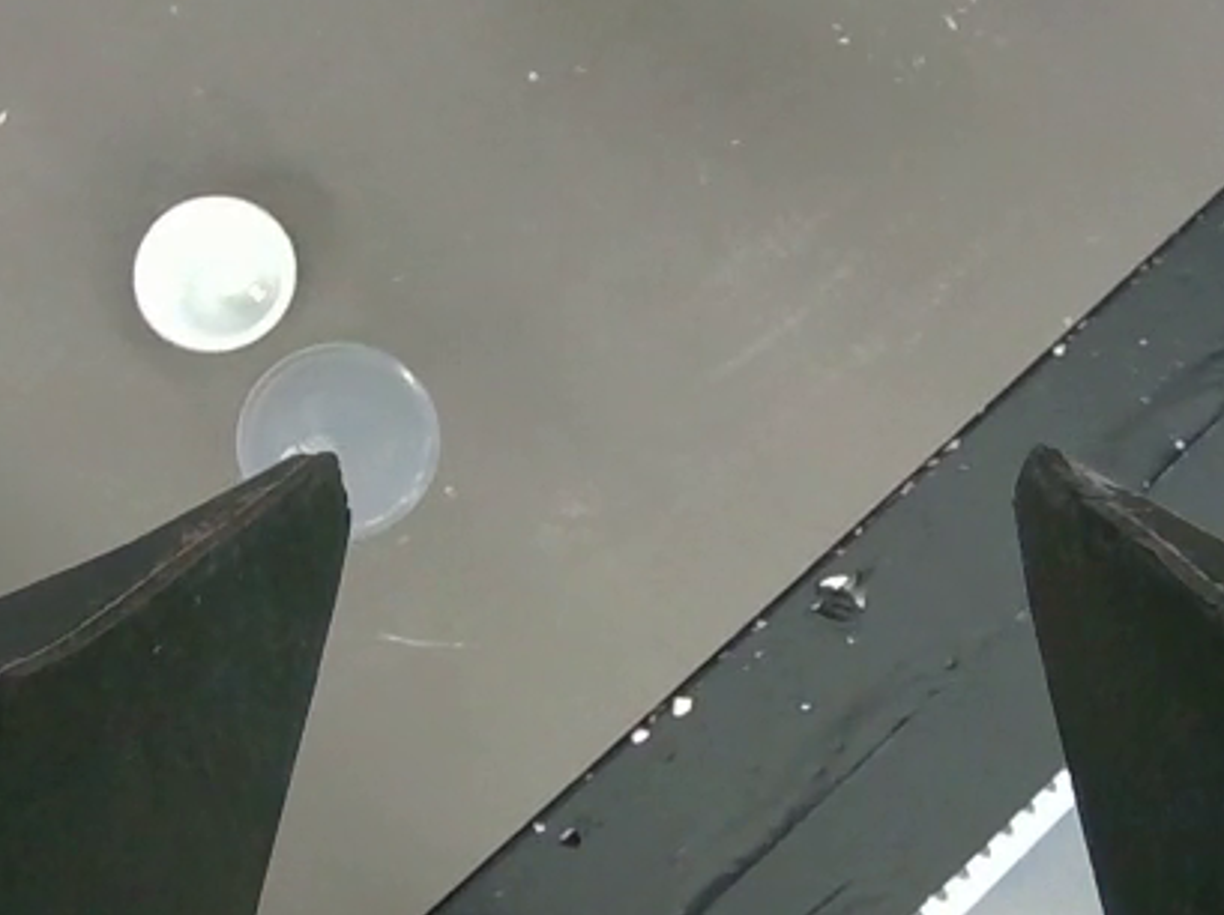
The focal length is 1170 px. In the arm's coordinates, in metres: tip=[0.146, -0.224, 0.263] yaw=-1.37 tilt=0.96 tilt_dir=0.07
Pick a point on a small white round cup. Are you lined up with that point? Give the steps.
Small white round cup: at (213, 270)
Where the gripper would land if lowered straight down: (546, 446)
Error right in the picture ≈ -0.101 m
Error up in the picture ≈ 0.053 m
Picture right, in the arm's axes = (cos(yaw), sin(yaw)) = (cos(-1.37), sin(-1.37)) = (0.199, -0.980)
Picture up, in the arm's axes = (-sin(yaw), cos(yaw)) = (0.980, 0.199)
Move = error right * picture right + error up * picture up = -0.101 * (0.199, -0.980) + 0.053 * (0.980, 0.199) = (0.032, 0.110) m
Goal = tip + move = (0.146, -0.224) + (0.032, 0.110) = (0.178, -0.114) m
Distance to move = sqrt(0.032^2 + 0.110^2) = 0.115 m
Lined up (within 0.02 m)? 0.115 >= 0.02, so no
